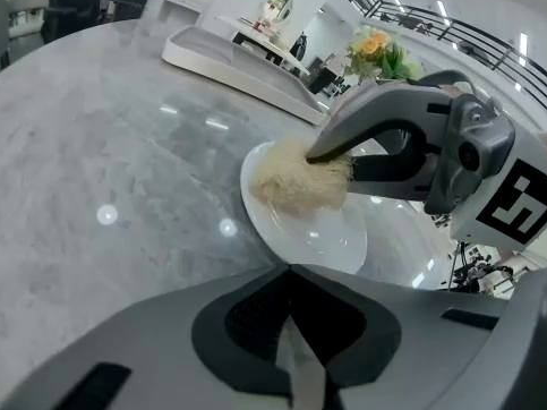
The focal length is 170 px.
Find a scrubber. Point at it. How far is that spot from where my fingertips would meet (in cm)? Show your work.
Where the fingertips would meet: at (298, 260), depth ~ 11.0 cm
Scrubber: at (295, 182), depth ~ 12.4 cm
Ahead = object depth - fingertip depth = 12.4 - 11.0 = 1.4 cm
Right of the fingertips ~ -0.2 cm
Down from the fingertips ~ -5.3 cm
Straight-line distance = sqrt(ahead**2 + right**2 + down**2) = sqrt(1.4**2 + (-0.2)**2 + (-5.3)**2) = 5.5 cm
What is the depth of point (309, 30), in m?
3.38
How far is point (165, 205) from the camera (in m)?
0.09
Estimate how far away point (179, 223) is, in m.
0.09
